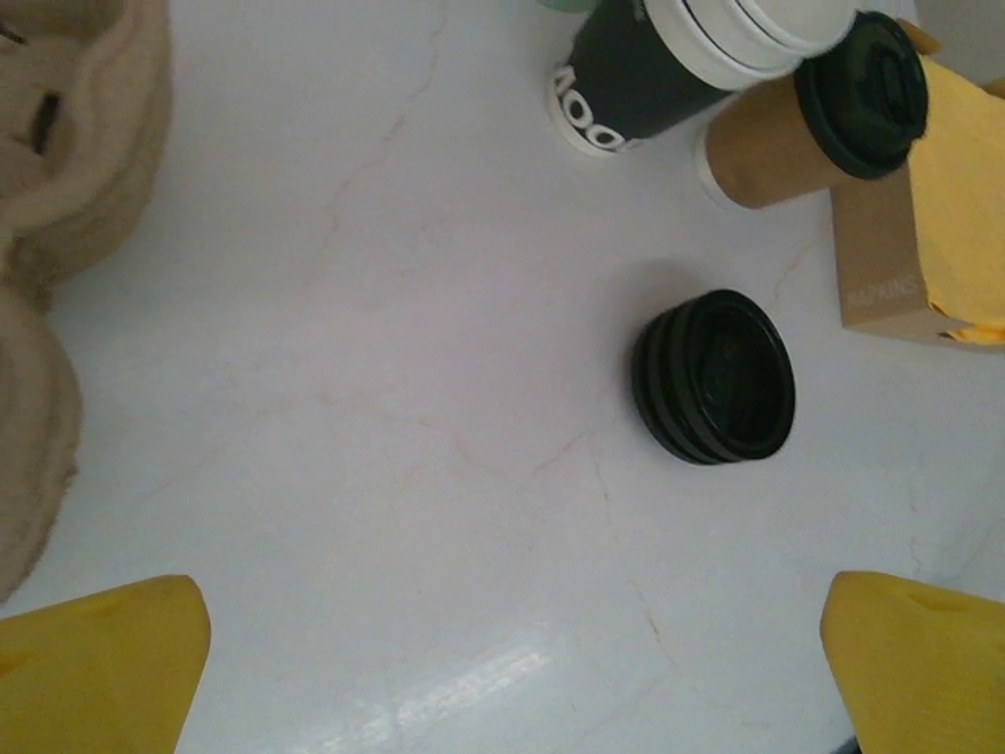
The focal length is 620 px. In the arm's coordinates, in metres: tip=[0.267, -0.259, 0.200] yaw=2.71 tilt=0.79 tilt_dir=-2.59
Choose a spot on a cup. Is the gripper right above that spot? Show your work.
Cup: pixel (842, 121)
Where the gripper would land: (298, 537)
Gap right in the picture: about 0.228 m
Gap up in the picture: about 0.193 m
Picture right, in the arm's axes = (cos(yaw), sin(yaw)) = (cos(2.71), sin(2.71)) = (-0.908, 0.418)
Picture up, in the arm's axes = (-sin(yaw), cos(yaw)) = (-0.418, -0.908)
Move = gap right * picture right + gap up * picture up = 0.228 * (-0.908, 0.418) + 0.193 * (-0.418, -0.908) = (-0.288, -0.080) m
New position = tip + move = (0.267, -0.259) + (-0.288, -0.080) = (-0.021, -0.339) m
Length of the move = sqrt((-0.288)^2 + (-0.080)^2) = 0.299 m
Lined up (within 0.02 m)? 0.299 >= 0.02, so no
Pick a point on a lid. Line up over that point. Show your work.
Lid: pixel (807, 27)
Where the gripper would land: (298, 537)
Gap right in the picture: about 0.157 m
Gap up in the picture: about 0.194 m
Picture right, in the arm's axes = (cos(yaw), sin(yaw)) = (cos(2.71), sin(2.71)) = (-0.908, 0.418)
Picture up, in the arm's axes = (-sin(yaw), cos(yaw)) = (-0.418, -0.908)
Move = gap right * picture right + gap up * picture up = 0.157 * (-0.908, 0.418) + 0.194 * (-0.418, -0.908) = (-0.224, -0.111) m
New position = tip + move = (0.267, -0.259) + (-0.224, -0.111) = (0.043, -0.370) m
Length of the move = sqrt((-0.224)^2 + (-0.111)^2) = 0.250 m
Lined up before moving (within 0.02 m)? 0.250 >= 0.02, so no
